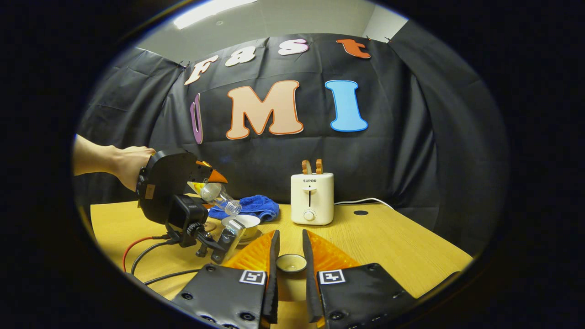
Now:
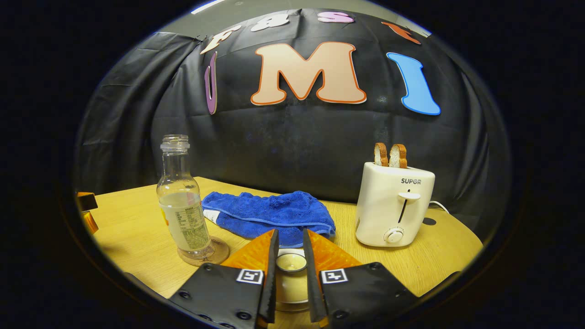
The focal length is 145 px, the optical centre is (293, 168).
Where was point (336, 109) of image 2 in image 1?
[283, 139]
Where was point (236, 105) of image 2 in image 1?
[217, 138]
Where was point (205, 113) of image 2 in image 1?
[193, 142]
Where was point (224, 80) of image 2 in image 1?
[206, 115]
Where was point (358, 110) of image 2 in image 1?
[298, 137]
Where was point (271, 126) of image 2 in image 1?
[241, 153]
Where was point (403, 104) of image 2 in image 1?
[332, 127]
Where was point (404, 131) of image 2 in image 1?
[332, 148]
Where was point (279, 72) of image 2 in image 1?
[244, 113]
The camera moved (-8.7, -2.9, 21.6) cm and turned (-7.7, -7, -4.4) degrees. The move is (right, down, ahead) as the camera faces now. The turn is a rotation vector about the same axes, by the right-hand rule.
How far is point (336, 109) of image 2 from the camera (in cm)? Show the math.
Match in image 1: (283, 139)
Lens distortion: too large to triangulate
Depth by eye: about 38.8 cm
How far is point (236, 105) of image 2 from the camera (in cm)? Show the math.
Match in image 1: (217, 138)
Lens distortion: too large to triangulate
Depth by eye: about 47.8 cm
